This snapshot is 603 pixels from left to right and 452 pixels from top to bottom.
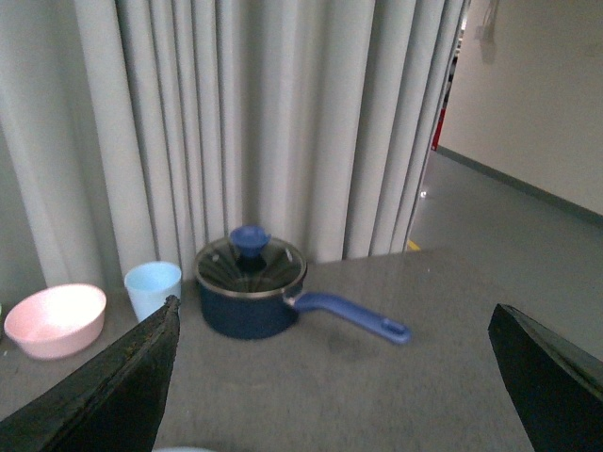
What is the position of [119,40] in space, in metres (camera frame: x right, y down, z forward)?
(-0.224, -0.233, 0.455)

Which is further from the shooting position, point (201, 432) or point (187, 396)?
point (187, 396)

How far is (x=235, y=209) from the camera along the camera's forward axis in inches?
24.79

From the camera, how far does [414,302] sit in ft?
2.13

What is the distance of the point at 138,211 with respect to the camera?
0.57 m

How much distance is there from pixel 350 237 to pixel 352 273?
0.267 ft

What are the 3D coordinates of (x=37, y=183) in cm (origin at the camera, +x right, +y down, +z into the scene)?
(-35.4, -6.4, 49.8)

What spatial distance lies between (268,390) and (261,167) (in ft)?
1.18

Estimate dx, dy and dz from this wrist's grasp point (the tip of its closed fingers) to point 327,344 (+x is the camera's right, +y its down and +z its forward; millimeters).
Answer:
(29, 143, 446)

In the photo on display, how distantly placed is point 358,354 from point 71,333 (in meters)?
0.38

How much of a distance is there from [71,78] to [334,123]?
388 millimetres

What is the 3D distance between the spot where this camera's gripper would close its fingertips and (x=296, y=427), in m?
0.38

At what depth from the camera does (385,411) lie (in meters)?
0.45

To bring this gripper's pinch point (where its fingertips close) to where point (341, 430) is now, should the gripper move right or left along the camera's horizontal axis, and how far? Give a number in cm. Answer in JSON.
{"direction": "right", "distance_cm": 3.7}

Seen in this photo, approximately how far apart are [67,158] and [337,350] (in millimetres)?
466

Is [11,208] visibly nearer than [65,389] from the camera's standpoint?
No

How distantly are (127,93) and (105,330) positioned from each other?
33.2cm

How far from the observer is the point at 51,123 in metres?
0.49

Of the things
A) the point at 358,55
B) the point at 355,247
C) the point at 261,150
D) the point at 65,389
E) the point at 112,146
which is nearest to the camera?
the point at 65,389

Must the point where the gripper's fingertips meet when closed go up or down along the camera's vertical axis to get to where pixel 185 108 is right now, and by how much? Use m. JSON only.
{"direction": "up", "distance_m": 0.194}

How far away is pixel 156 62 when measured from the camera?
484mm

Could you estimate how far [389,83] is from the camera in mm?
610

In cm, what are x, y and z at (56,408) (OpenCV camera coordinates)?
(-4.1, 3.0, 6.3)

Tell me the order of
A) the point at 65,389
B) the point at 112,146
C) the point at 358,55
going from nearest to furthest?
the point at 65,389 → the point at 112,146 → the point at 358,55

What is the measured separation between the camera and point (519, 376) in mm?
88

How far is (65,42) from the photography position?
47.2 centimetres

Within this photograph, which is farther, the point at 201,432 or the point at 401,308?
the point at 401,308
